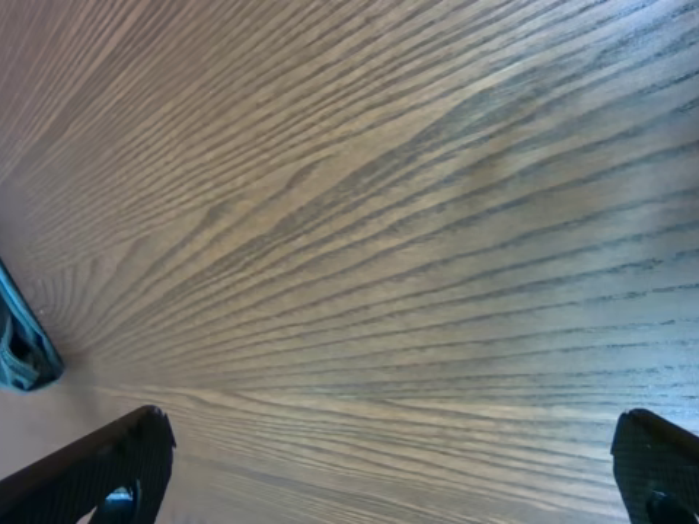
depth of the spot at (411, 399)
Answer in centimetres. Tell me briefly. Answer: The distance between the lens and the spot at (411, 399) is 22.4 cm.
depth of the spot at (67, 53)
Answer in centimetres. Tell me briefly. Answer: The distance between the lens and the spot at (67, 53) is 28.7 cm.
depth of the spot at (372, 299)
Answer in centimetres. Tell me briefly. Answer: The distance between the lens and the spot at (372, 299) is 21.3 cm.
depth of the spot at (82, 195)
Answer in centimetres. Tell me briefly. Answer: The distance between the lens and the spot at (82, 195) is 35.2 cm.
